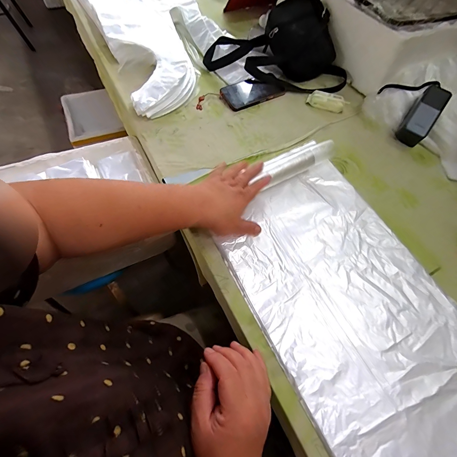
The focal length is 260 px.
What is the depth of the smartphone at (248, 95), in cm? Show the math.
Edge pixels: (228, 106), (283, 88)
Actual size parallel to the image plane ≈ 14.8 cm
Size in pixels = √((283 - 228)² + (106 - 88)²) = 58 px
Distance from the camera = focal length · actual size / size in pixels = 260 · 14.8 / 58 = 66.3 cm
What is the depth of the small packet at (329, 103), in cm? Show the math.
Edge pixels: (307, 96), (344, 106)
Actual size parallel to the image plane ≈ 9.8 cm
Size in pixels = √((344 - 307)² + (106 - 96)²) = 38 px
Distance from the camera = focal length · actual size / size in pixels = 260 · 9.8 / 38 = 67.1 cm
